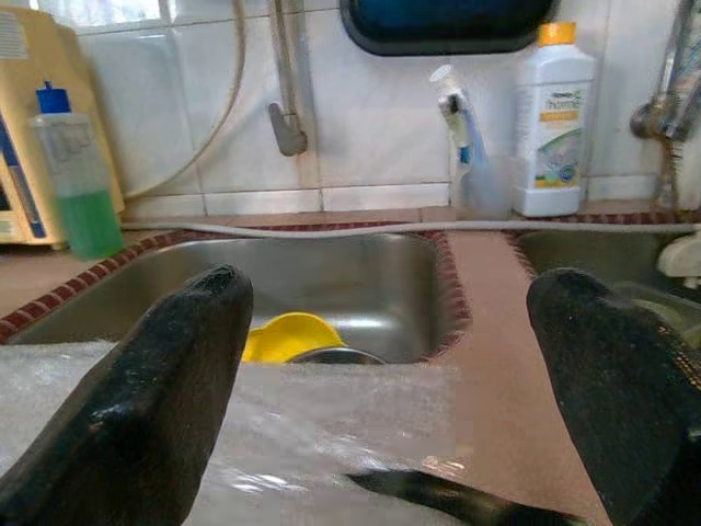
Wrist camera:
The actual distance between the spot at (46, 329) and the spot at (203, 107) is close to 37 centimetres.
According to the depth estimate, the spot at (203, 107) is 64 centimetres from the camera.
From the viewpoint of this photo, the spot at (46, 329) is 43 centimetres away.
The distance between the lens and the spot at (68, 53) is 57 centimetres.
